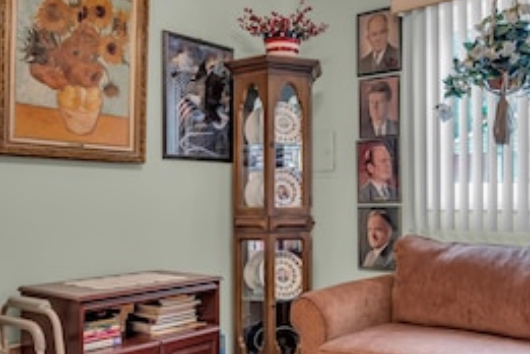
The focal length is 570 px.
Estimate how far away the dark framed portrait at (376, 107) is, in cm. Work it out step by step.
Edge pixels: (378, 76), (379, 137)
Physical span ≈ 37.9 cm
Span in pixels = √((379 - 378)² + (137 - 76)²) = 61 px
Depth = focal length · physical span / span in pixels = 570 · 37.9 / 61 = 354.1 cm
